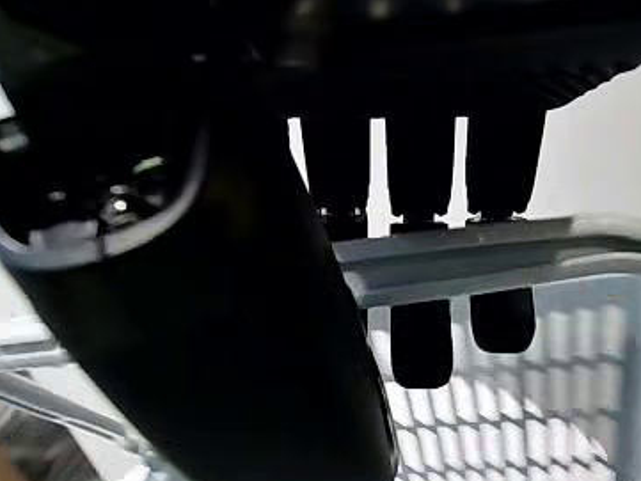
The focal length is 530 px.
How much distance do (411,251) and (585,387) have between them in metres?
0.270

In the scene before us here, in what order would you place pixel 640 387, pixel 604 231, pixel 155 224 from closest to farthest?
pixel 155 224 → pixel 604 231 → pixel 640 387

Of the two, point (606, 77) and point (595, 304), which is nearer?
point (606, 77)

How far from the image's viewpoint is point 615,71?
0.067 meters

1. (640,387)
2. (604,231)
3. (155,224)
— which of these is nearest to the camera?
(155,224)

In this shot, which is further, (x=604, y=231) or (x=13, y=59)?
(x=604, y=231)

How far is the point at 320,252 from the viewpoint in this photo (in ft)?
0.213

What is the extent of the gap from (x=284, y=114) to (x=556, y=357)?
0.302 m

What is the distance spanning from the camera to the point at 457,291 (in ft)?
0.362

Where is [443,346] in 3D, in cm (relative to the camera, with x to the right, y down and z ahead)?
(2.9, 2.5, 12.4)

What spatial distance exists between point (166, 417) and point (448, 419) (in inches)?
12.88

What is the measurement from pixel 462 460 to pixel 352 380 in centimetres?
33.8

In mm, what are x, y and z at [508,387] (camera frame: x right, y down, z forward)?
(124, 97, 337)

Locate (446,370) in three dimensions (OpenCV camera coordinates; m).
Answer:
(0.032, 0.033, 0.131)

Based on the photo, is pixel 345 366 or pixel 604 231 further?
pixel 604 231

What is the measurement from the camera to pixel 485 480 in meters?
0.365

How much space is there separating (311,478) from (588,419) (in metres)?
0.315

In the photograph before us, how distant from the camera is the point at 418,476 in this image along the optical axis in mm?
376

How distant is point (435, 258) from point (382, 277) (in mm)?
12

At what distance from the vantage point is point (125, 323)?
5.5 cm

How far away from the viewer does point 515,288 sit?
11.7 cm

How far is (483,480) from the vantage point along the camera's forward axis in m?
0.365

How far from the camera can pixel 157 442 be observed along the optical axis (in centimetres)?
6.8
